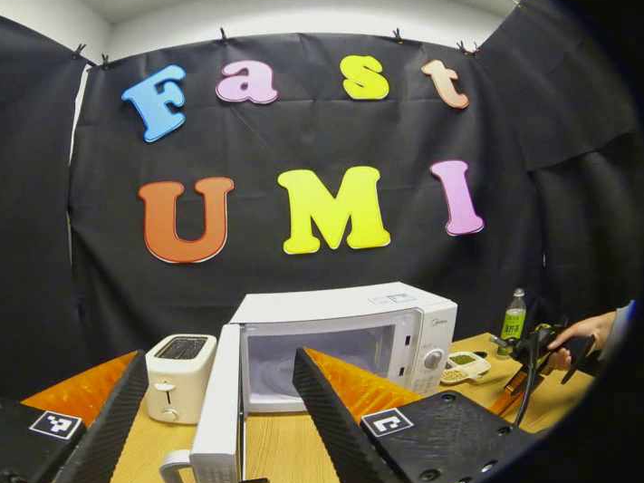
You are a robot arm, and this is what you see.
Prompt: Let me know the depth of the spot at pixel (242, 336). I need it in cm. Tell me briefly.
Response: Roughly 42.0 cm.

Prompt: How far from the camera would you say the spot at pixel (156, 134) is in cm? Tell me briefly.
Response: About 80.6 cm from the camera.

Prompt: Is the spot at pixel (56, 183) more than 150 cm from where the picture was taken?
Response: No

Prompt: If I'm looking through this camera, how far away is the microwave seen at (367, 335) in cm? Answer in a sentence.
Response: The depth is 55.4 cm.

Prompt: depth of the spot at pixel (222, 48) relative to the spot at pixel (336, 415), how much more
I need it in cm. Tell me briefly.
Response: by 78.1 cm

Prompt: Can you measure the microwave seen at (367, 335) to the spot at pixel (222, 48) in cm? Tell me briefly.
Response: About 121.3 cm apart.

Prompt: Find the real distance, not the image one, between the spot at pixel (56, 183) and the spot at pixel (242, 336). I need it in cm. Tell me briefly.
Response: Roughly 82.0 cm in a straight line.

